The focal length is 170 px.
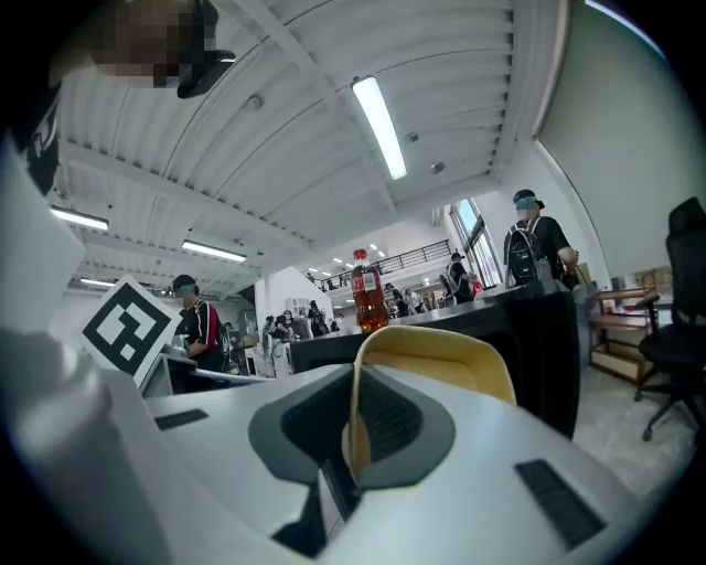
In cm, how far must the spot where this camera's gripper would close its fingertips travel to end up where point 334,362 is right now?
15.1

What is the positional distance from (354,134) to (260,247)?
2.800 metres

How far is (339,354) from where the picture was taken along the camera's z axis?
23.3 cm

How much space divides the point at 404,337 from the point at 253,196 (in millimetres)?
2609

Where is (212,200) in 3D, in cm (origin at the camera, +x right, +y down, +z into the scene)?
(-191.6, -108.3, 170.4)

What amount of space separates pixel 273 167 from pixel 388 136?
1.324 meters

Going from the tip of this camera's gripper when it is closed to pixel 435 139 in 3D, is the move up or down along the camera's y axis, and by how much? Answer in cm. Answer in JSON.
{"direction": "up", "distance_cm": 178.8}

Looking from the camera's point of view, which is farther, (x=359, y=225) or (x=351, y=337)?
(x=359, y=225)

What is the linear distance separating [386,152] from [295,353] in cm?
184.4

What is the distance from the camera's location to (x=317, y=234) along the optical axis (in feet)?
10.784

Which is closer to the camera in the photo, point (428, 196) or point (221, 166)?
point (221, 166)

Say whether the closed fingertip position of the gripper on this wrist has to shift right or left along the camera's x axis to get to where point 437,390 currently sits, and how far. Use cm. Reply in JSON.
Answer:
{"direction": "right", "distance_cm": 4.7}

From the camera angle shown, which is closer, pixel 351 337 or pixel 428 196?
pixel 351 337

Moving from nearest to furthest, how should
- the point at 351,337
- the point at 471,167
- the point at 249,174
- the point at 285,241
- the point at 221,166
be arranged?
the point at 351,337, the point at 221,166, the point at 249,174, the point at 471,167, the point at 285,241

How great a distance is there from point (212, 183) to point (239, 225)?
88.8 cm

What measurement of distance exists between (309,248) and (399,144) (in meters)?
2.677

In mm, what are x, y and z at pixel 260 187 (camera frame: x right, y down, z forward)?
(-1220, -1218, 1830)

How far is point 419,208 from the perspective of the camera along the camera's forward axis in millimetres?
2610

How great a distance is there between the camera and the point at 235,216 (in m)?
2.111

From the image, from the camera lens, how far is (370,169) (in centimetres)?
187.1

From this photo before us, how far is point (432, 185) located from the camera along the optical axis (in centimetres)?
240.9

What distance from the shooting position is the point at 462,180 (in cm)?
227.3

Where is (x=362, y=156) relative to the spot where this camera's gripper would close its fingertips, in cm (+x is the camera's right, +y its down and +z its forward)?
(9.4, -149.7, 155.9)

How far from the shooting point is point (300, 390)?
0.225ft

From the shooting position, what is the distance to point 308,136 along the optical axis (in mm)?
1359

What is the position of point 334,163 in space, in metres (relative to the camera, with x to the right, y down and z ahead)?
(-0.244, -1.425, 1.780)

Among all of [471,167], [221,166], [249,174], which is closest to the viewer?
[221,166]
